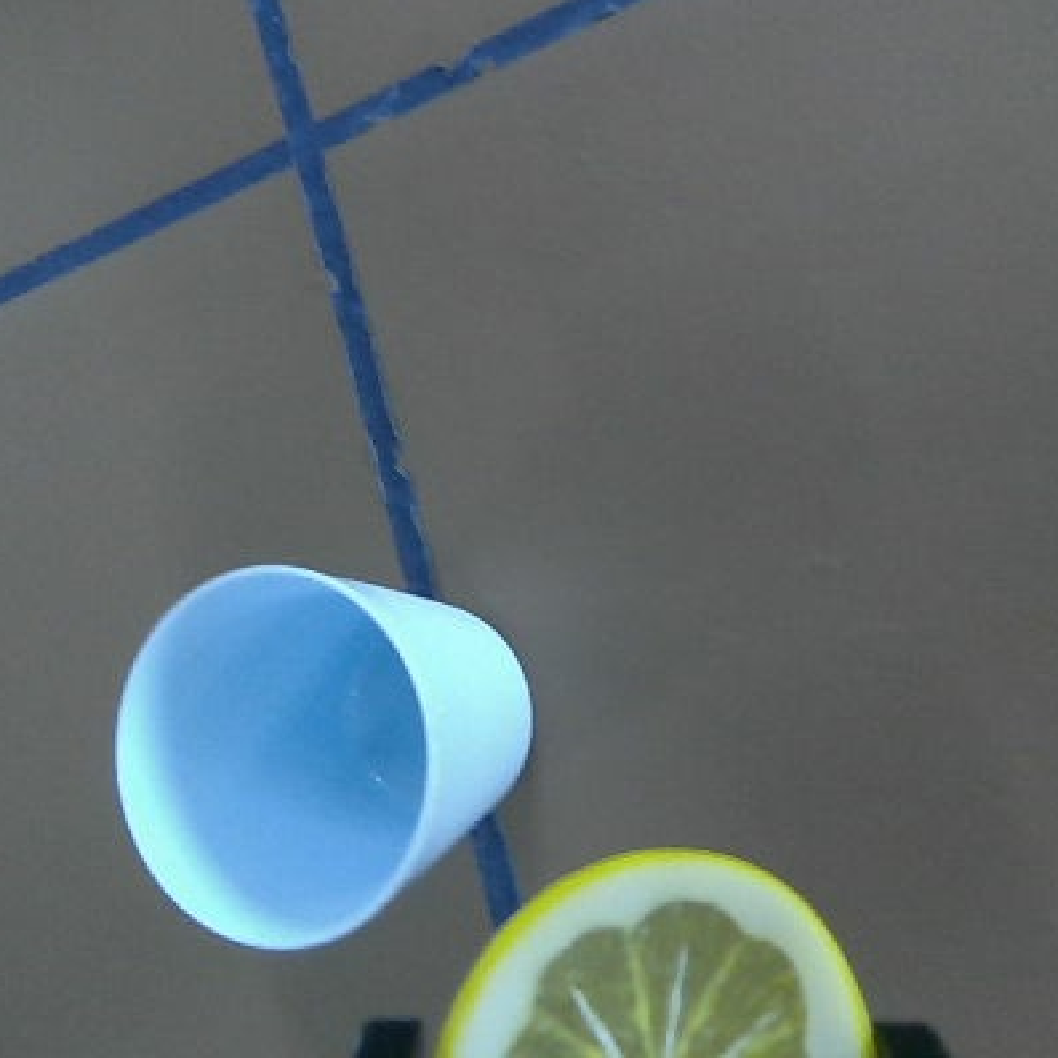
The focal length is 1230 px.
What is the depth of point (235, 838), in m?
0.284
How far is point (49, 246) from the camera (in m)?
0.401
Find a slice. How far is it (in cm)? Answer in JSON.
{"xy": [659, 952], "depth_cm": 14.9}
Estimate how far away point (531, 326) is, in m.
0.339
